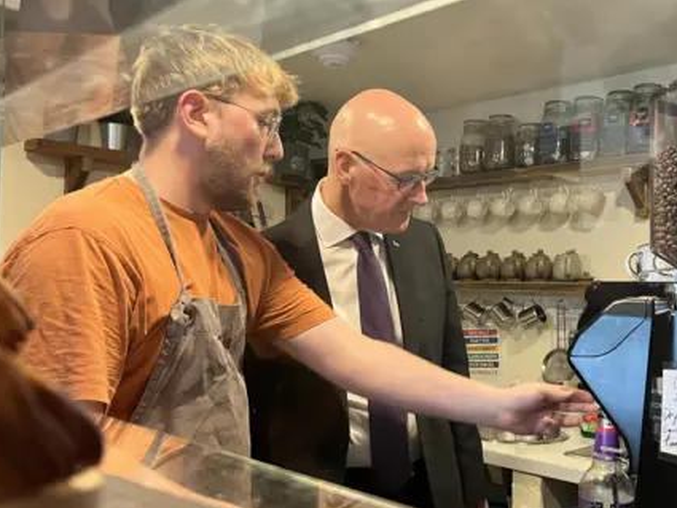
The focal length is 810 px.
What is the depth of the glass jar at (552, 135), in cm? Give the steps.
Edges: (554, 99), (554, 163)
Real span ≈ 10.5 cm
Span in the image = 163 - 99 = 64 px
Distance = focal length · real span / span in the image = 810 · 10.5 / 64 = 132.9 cm
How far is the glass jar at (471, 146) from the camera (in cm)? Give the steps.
Edges: (474, 118), (470, 172)
Real span ≈ 9.9 cm
Span in the image = √((474 - 470)² + (172 - 118)²) = 54 px
Distance = focal length · real span / span in the image = 810 · 9.9 / 54 = 148.5 cm
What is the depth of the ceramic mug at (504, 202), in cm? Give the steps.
Edges: (506, 188), (506, 220)
Real span ≈ 8.7 cm
Span in the image = 220 - 188 = 32 px
Distance = focal length · real span / span in the image = 810 · 8.7 / 32 = 220.2 cm
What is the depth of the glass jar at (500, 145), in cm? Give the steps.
Edges: (501, 114), (498, 169)
Real span ≈ 10.5 cm
Span in the image = √((501 - 498)² + (169 - 114)²) = 55 px
Distance = focal length · real span / span in the image = 810 · 10.5 / 55 = 154.6 cm
